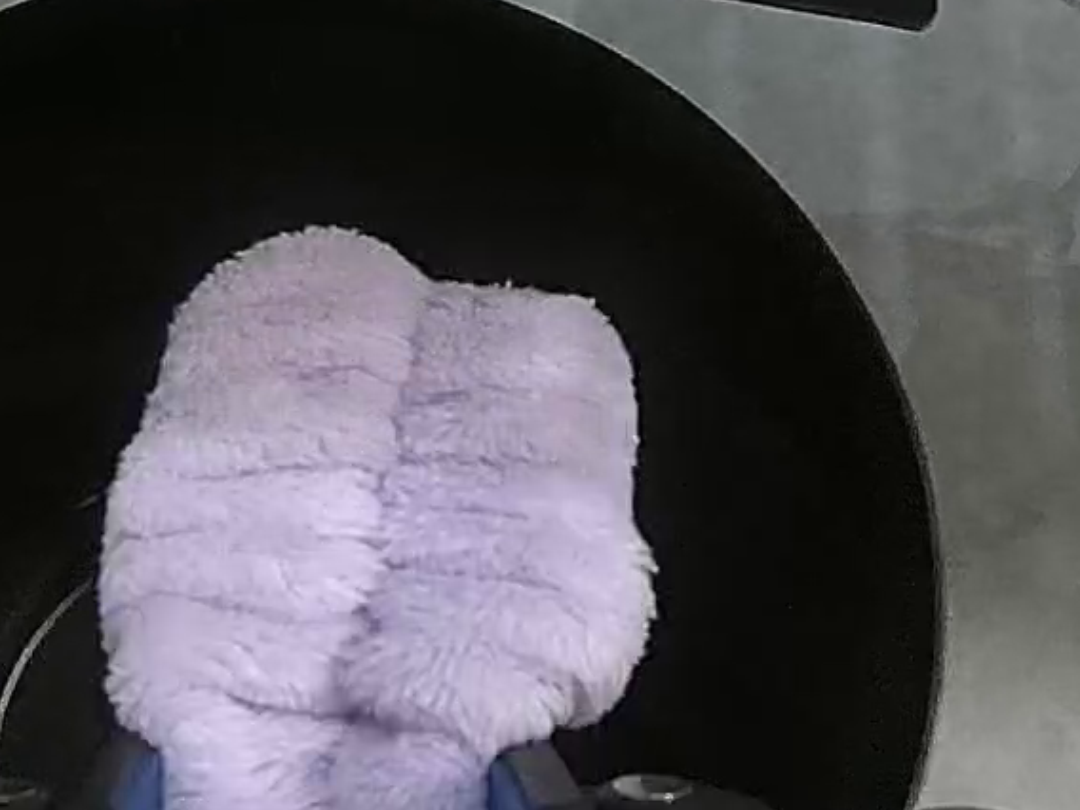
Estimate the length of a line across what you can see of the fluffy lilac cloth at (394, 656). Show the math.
Actual size ≈ 5.3 cm
Endpoints: (100, 634), (629, 675)
Apparent size = sqrt((629 - 100)^2 + (675 - 634)^2) = 531 px
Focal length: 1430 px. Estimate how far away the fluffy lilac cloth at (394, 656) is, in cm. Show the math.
Depth = focal length * actual size / apparent size = 1430 * 5.3 / 531 = 14.3 cm
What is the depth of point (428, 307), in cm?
16.2
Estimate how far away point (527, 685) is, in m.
0.133
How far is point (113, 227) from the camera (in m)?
0.307
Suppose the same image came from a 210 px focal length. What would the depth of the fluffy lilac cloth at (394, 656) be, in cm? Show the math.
Depth = focal length * actual size / apparent size = 210 * 5.3 / 531 = 2.1 cm
